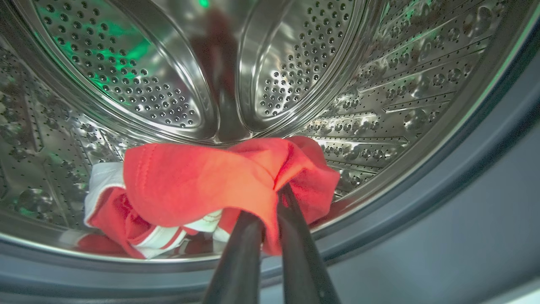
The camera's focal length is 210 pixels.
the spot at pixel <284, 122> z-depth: 38cm
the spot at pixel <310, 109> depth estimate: 38cm
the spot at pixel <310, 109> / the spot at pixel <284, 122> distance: 5cm
